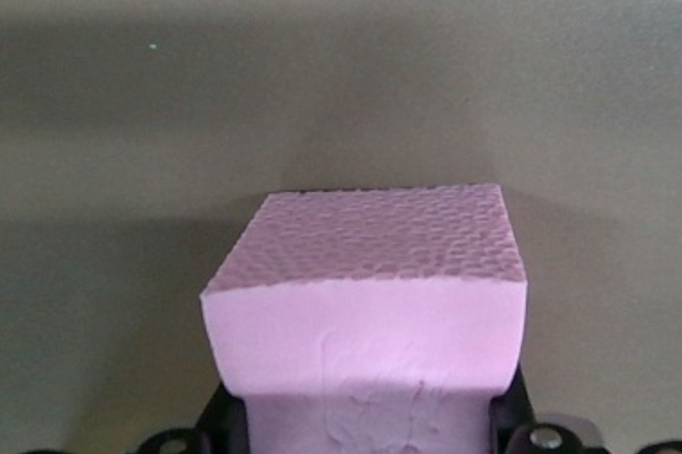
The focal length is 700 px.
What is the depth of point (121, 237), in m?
0.188
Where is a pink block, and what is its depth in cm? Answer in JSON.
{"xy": [365, 311], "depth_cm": 12.5}
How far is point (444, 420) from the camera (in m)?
0.129
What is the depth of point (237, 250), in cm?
14.2
